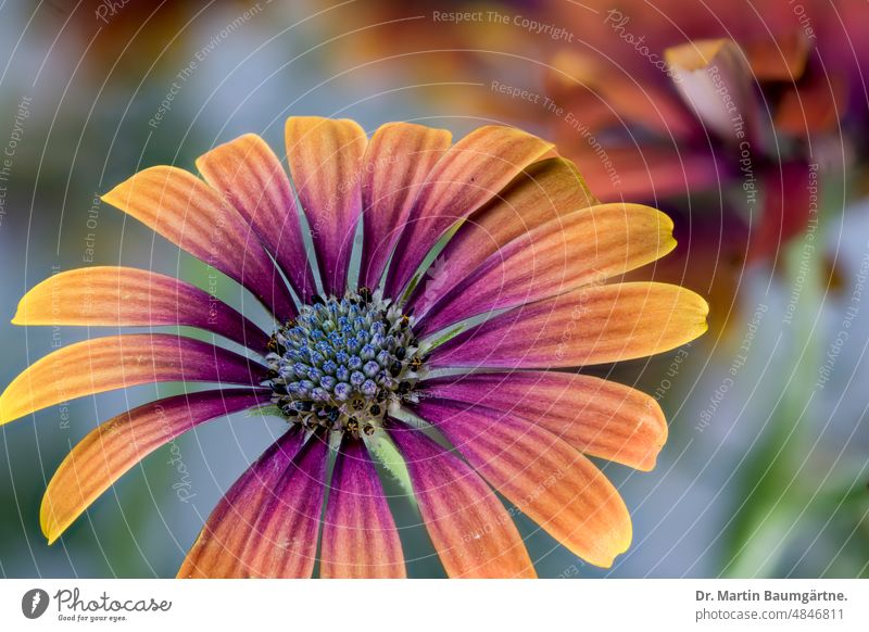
[request] If I'm looking through this camera, how far away is the disc floret?
[reply] 0.108 m
[request] At what distance from the camera does the orange petal at pixel (x=581, y=328) appear?
[reply] 0.105 m
[request] From this vantage point, how far off is the spot at pixel (x=406, y=435)?
[reply] 0.104 m
[request] Estimate how far the disc floret at pixel (x=344, y=363) lies from the orange petal at pixel (x=581, y=328) in the physical scene.
[reply] 0.021 m
[request] How far are the spot at pixel (x=444, y=463) and the spot at pixel (x=406, y=435) from each other?
[reply] 0.004 m
[request] So how far away from us is the spot at pixel (x=128, y=525) in this picture?
[reply] 0.113 m
[request] From where this photo was taken, how far away is the spot at pixel (x=444, y=463)?
[reply] 0.104 m
